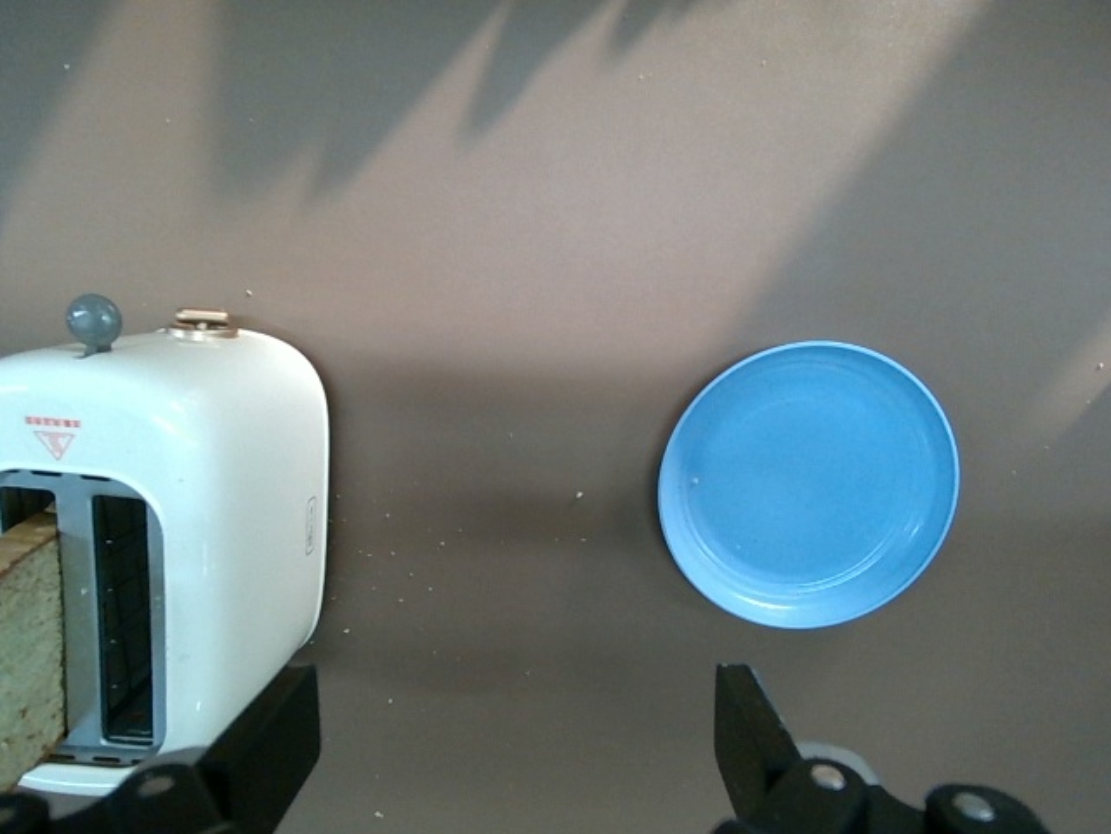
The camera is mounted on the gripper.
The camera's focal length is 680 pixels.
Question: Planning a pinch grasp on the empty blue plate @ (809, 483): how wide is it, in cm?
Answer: 20.1

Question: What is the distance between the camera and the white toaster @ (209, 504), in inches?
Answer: 12.1

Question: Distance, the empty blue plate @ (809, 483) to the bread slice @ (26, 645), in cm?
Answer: 44.5

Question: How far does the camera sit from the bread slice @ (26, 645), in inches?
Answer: 11.6

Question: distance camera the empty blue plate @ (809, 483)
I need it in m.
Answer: 0.464

